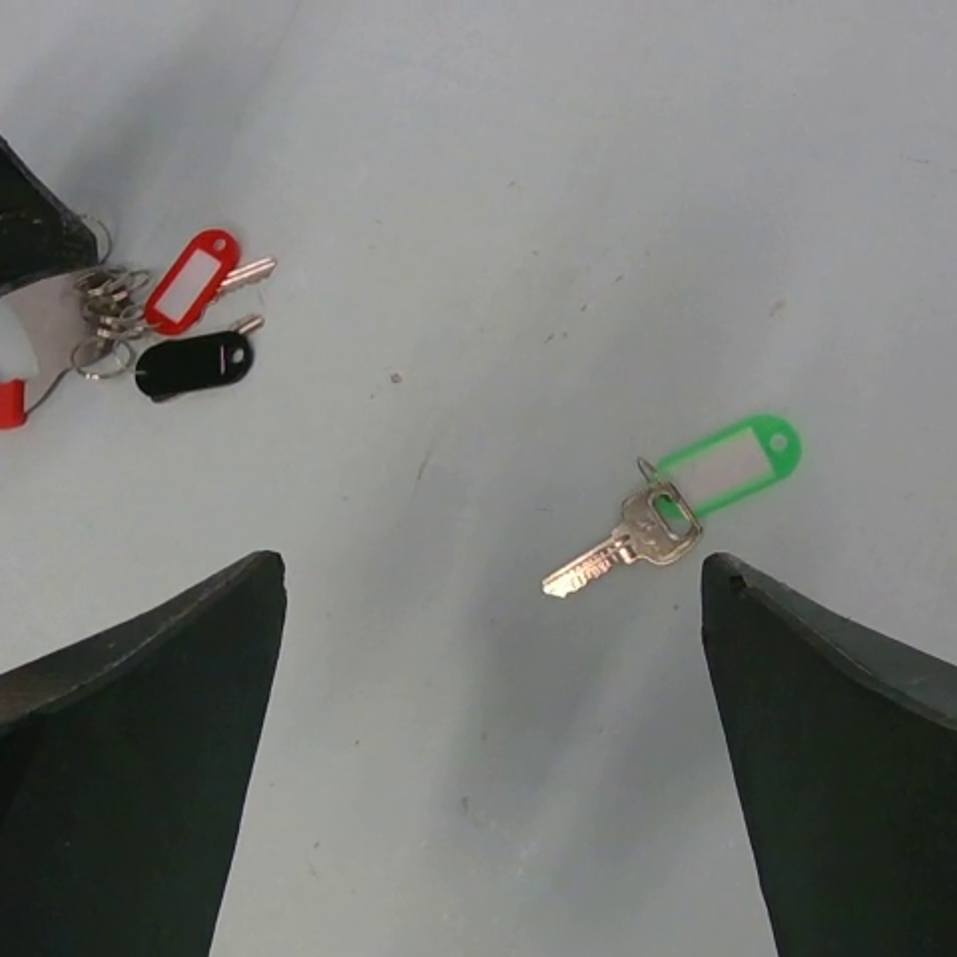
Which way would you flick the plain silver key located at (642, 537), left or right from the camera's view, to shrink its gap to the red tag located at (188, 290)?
left
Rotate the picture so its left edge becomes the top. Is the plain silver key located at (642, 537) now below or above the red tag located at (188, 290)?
below
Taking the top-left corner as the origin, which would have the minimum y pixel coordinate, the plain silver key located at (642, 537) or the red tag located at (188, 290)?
the red tag
